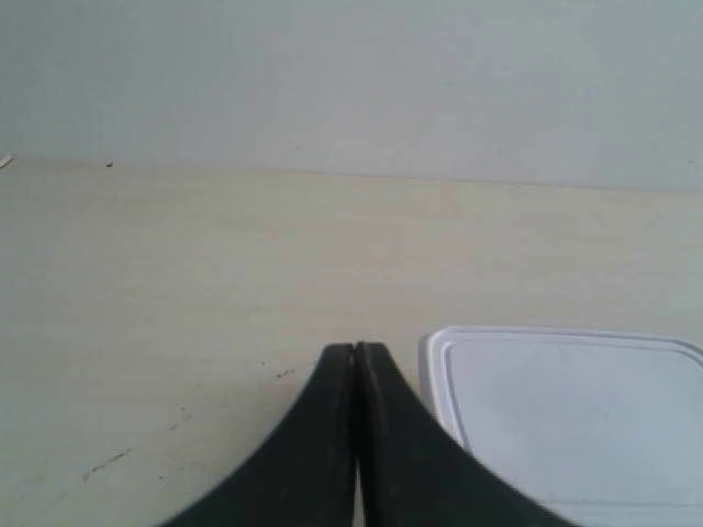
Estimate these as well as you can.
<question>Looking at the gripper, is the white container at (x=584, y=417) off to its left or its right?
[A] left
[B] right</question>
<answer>[B]</answer>
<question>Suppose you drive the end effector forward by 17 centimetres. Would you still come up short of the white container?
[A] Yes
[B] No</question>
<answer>[B]</answer>
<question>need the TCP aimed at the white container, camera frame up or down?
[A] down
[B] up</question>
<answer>[A]</answer>
